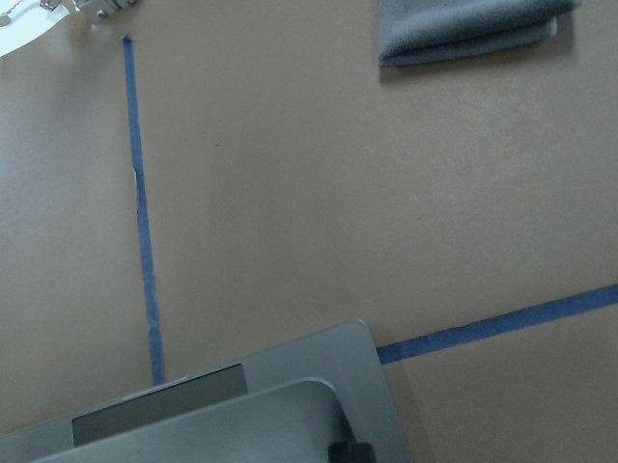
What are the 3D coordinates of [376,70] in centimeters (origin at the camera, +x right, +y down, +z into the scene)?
(4.9, -11.8, 33.2)

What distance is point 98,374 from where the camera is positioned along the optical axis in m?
0.329

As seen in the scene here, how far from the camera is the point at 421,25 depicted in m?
0.301

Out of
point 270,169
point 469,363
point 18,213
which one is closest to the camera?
point 469,363

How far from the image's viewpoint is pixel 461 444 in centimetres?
24.2

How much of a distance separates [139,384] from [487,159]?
0.281 metres

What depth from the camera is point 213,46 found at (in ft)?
1.285

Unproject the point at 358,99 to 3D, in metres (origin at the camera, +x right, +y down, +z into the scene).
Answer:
(0.036, -0.096, 0.329)

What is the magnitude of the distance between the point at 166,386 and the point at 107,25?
0.360 m

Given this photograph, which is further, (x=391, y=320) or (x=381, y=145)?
(x=381, y=145)

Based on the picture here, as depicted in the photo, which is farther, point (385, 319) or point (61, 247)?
point (61, 247)

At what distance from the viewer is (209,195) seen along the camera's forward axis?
1.136 ft

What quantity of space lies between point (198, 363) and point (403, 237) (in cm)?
16.2

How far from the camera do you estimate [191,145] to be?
366 millimetres

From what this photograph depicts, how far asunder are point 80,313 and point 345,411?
224mm

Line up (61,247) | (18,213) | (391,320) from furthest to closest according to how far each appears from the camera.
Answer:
(18,213), (61,247), (391,320)

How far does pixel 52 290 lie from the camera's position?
0.367 meters

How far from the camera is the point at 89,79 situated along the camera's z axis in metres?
0.432

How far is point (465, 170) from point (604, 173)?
0.077m

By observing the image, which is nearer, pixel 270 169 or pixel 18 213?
pixel 270 169

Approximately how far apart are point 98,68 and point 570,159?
0.414 metres

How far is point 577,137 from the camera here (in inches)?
10.70

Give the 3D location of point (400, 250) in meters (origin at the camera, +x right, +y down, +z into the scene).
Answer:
(0.058, 0.013, 0.285)
